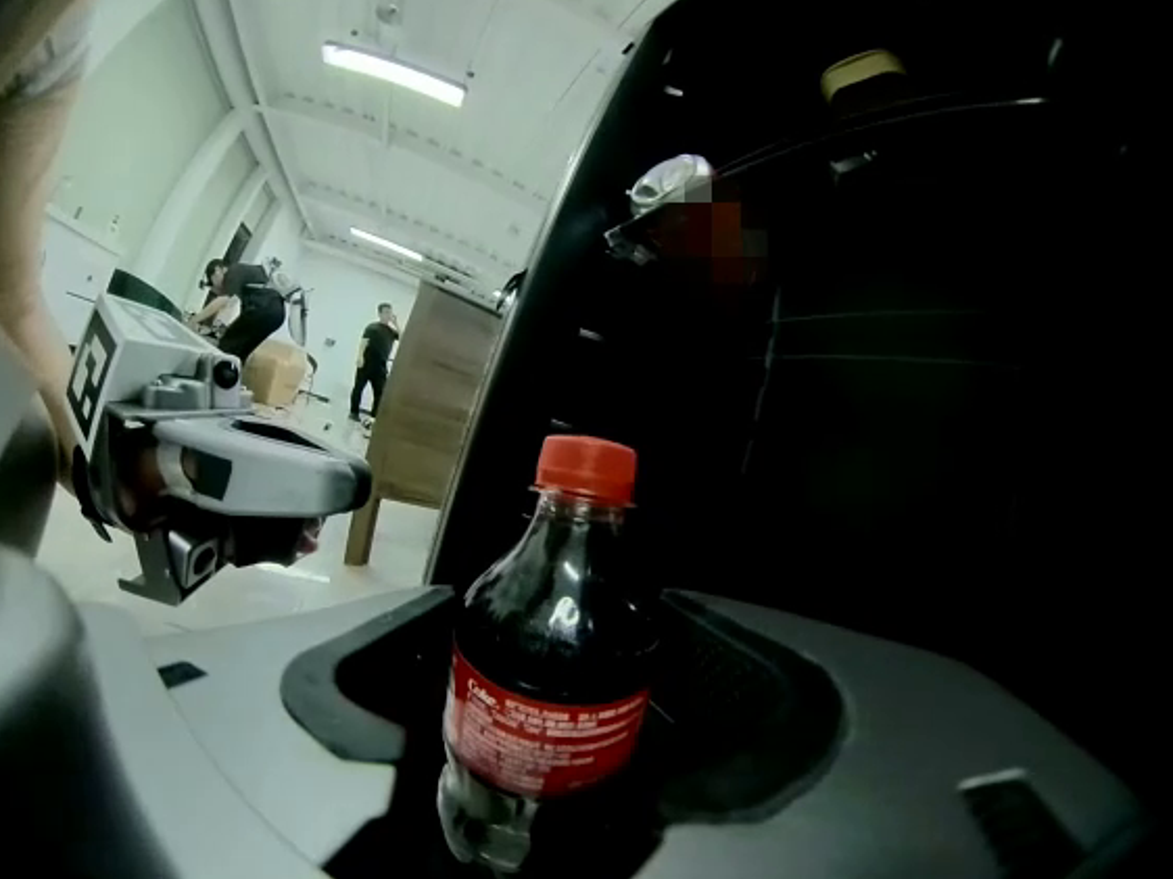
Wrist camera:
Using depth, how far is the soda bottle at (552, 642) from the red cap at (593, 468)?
2.1 inches.
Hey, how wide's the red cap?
0.7 inches.
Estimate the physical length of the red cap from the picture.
1.2 inches.
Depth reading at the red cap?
3.9 inches.
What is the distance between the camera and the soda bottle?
3.3 inches.
